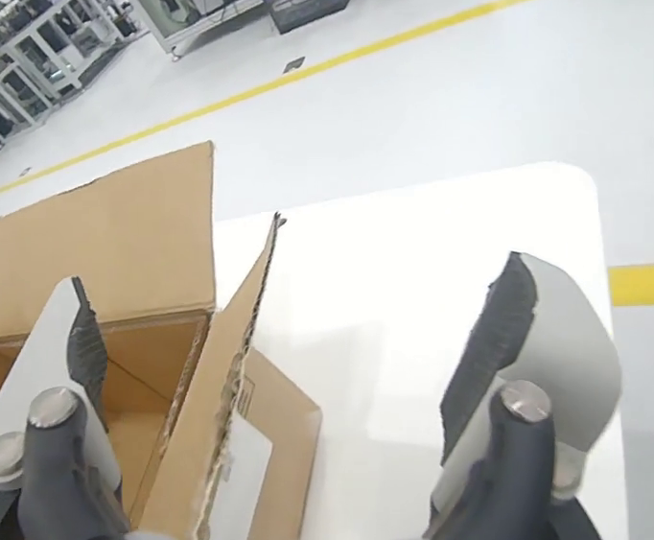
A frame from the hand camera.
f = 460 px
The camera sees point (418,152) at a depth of 1.54 metres.
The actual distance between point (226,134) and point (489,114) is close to 1.31 metres.
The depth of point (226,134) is 2.29 metres.
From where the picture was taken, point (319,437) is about 0.39 metres away.
